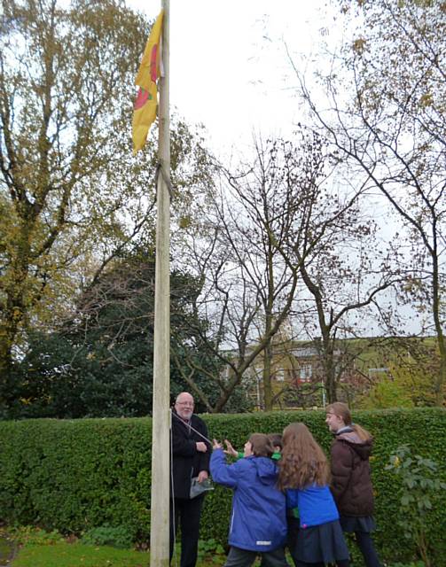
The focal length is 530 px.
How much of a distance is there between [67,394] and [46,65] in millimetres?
7867

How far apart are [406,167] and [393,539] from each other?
6.19 m

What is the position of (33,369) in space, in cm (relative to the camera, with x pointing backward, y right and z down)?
(-1273, -454, 207)

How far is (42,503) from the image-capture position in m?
8.61

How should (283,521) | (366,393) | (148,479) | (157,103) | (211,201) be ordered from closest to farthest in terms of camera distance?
1. (283,521)
2. (157,103)
3. (148,479)
4. (211,201)
5. (366,393)

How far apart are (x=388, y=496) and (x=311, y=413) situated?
50.4 inches

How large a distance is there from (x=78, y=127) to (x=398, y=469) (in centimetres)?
1087

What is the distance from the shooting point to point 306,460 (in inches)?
169

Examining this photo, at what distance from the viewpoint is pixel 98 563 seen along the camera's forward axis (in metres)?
6.59

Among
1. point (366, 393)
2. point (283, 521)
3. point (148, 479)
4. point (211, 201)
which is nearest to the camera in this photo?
point (283, 521)

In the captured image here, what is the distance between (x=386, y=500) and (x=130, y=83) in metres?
11.3

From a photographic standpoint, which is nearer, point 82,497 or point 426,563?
point 426,563

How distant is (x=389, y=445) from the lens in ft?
20.5

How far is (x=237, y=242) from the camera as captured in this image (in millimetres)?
10656

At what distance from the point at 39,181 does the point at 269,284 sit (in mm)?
5853

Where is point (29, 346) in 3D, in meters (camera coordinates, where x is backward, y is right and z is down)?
(-12.80, -4.64, 1.52)

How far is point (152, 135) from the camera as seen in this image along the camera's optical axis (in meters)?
12.9

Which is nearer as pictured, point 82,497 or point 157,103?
point 157,103

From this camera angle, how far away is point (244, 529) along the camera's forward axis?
169 inches

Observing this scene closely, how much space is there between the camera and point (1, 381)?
40.8ft

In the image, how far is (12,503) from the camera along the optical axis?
30.1 feet

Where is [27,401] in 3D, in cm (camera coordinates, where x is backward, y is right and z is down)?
(-1273, -468, 283)

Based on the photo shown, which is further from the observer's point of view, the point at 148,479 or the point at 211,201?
the point at 211,201
